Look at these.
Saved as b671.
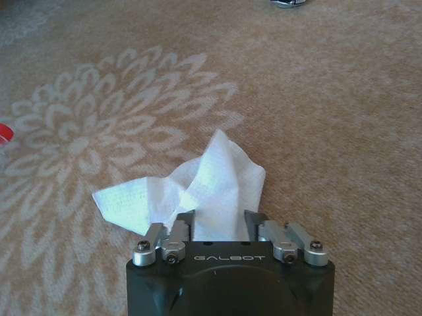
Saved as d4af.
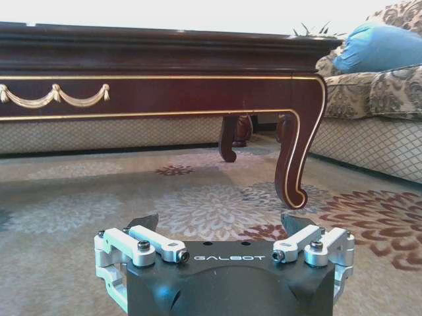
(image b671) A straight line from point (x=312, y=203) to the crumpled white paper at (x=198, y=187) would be 103 millimeters long.
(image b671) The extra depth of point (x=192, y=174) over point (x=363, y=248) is 62 millimeters.
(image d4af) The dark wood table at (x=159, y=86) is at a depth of 650 millimeters.
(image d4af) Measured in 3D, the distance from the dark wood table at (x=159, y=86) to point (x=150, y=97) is 35 millimeters.
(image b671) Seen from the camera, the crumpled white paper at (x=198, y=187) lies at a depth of 233 millimeters.
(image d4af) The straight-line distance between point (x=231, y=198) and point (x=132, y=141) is 1135 millimeters.
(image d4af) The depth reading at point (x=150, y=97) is 652 millimeters.
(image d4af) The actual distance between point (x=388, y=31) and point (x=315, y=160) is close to 715 millimeters.
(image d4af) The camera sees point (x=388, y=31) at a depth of 1212 millimeters.
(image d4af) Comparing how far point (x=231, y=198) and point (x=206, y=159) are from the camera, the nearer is point (x=231, y=198).
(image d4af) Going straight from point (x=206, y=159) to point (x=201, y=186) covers 519 millimeters.
